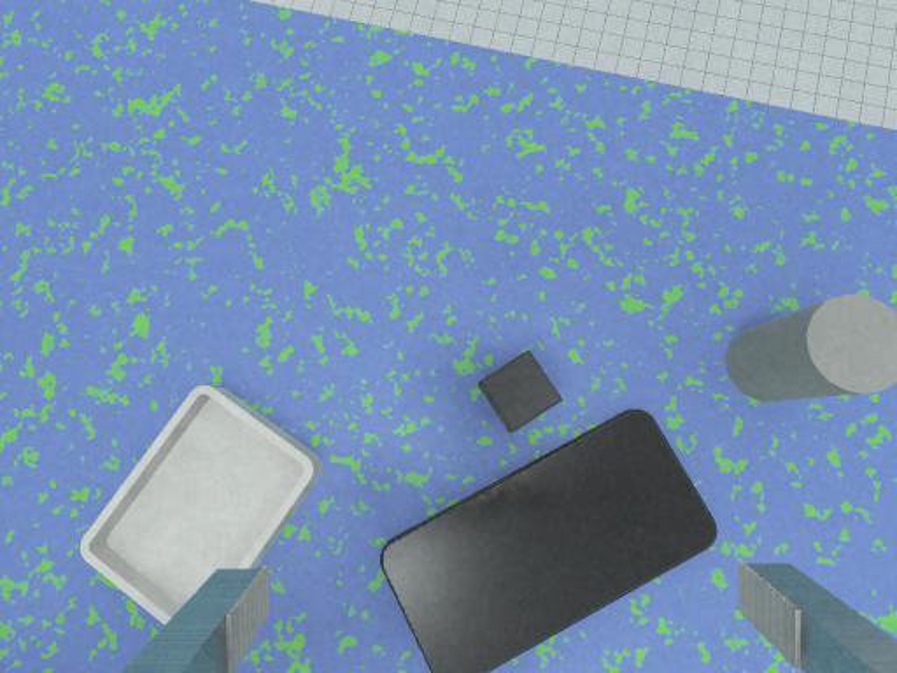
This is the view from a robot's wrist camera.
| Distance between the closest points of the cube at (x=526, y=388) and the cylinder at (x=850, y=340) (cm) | 9.5 |
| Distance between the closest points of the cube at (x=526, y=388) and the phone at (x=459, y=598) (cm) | 1.9 |
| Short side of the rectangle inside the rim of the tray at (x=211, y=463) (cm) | 7.0 |
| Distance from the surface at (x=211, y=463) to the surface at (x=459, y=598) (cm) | 14.9 |
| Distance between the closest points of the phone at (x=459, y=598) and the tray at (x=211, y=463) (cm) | 5.0 |
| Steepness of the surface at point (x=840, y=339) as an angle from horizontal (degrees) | 0 |
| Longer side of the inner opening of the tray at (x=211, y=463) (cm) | 9.6 |
